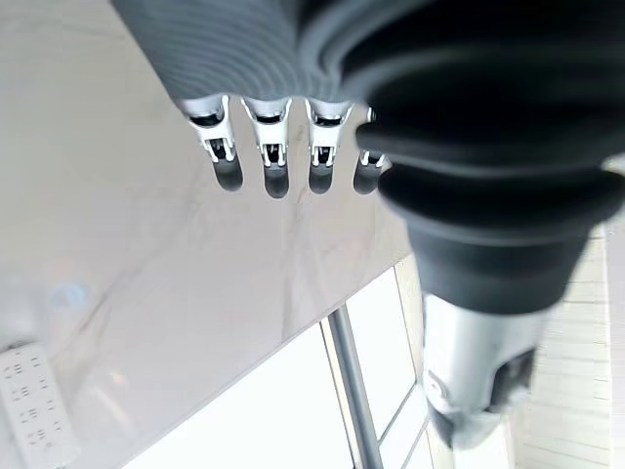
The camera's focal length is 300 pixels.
Between pixel [165, 312] and pixel [24, 207], which is further from where the shot was taken?
Answer: Pixel [165, 312]
Work out how far pixel [219, 159] is from the camera's viewpoint.
Answer: ~14.9 cm
i need the depth for pixel [193, 48]
Answer: ~6.6 cm
What is the distance between the camera and pixel [189, 416]?
Answer: ~70.3 cm
Pixel [154, 384] — depth?
Answer: ~65.0 cm
Report the point-to-point distance between pixel [165, 312] and pixel [189, 416].
Answer: ~25.3 cm
Please compute the straight-line distance between pixel [154, 384] and pixel [24, 207].
Answer: ~41.2 cm
